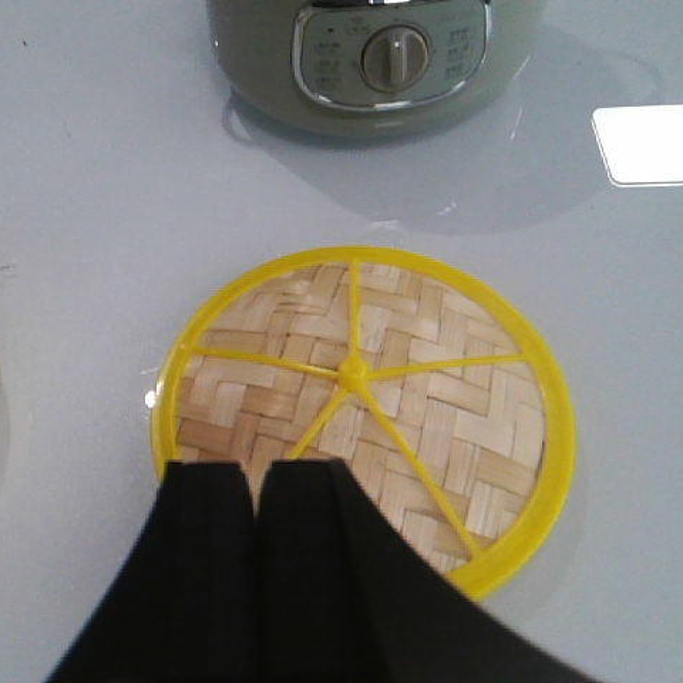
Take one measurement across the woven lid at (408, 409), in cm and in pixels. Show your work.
Actual size: about 21.7 cm
Edges: (191, 320), (569, 476)
Size in pixels = sqrt((569 - 191)^2 + (476 - 320)^2) = 409 px
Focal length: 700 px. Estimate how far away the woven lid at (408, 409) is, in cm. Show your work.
Distance = focal length * actual size / size in pixels = 700 * 21.7 / 409 = 37.1 cm
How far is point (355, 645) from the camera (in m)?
0.08
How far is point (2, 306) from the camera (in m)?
0.47
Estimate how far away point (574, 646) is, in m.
0.32
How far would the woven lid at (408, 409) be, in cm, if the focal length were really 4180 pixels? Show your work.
Distance = focal length * actual size / size in pixels = 4180 * 21.7 / 409 = 221.8 cm
